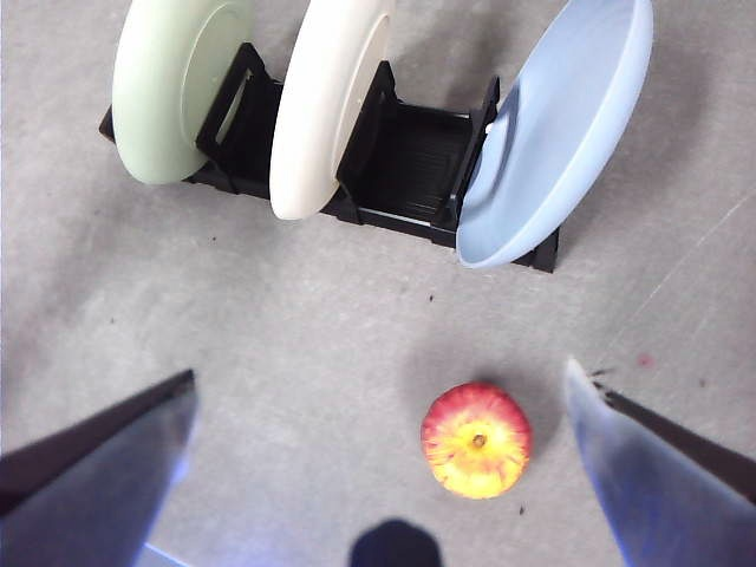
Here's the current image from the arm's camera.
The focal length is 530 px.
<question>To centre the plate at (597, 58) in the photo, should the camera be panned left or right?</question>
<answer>right</answer>
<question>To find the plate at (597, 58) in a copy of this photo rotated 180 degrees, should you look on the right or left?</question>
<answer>left</answer>
